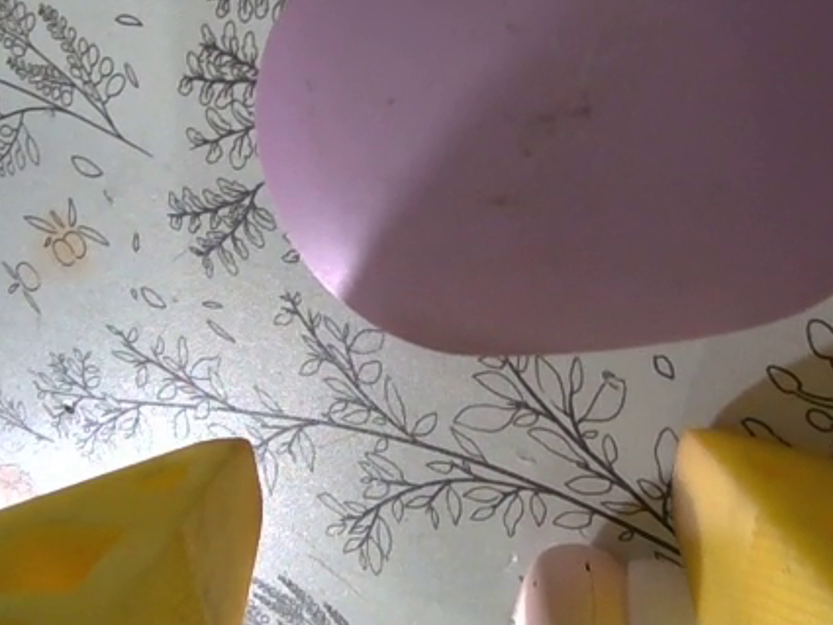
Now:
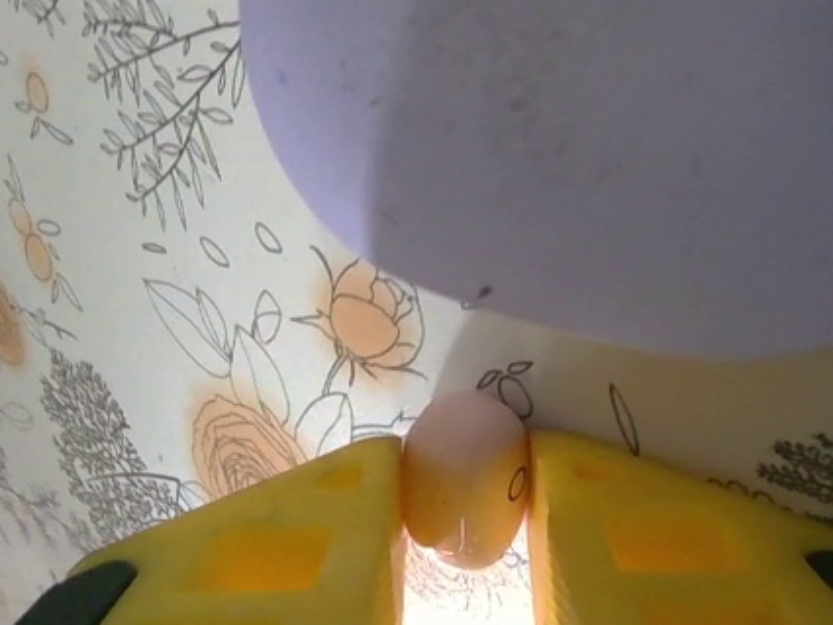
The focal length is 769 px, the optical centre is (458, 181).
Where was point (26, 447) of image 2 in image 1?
out of view
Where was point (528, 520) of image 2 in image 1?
moved
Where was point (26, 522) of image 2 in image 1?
out of view
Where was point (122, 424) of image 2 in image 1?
out of view
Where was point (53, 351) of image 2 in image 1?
out of view
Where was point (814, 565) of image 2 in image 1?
on the gripper
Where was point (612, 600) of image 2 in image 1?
on the gripper
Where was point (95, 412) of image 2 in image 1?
out of view
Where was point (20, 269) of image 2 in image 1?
out of view
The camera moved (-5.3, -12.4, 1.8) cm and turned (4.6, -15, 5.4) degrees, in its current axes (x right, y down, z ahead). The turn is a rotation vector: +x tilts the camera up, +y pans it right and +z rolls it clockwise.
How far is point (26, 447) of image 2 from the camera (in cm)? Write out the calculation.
In image 1: out of view, so can't triangulate
Depth by eye ~ 21.3 cm
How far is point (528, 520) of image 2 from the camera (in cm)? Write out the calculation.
In image 1: it moved, so can't triangulate
Depth by eye ~ 9.1 cm
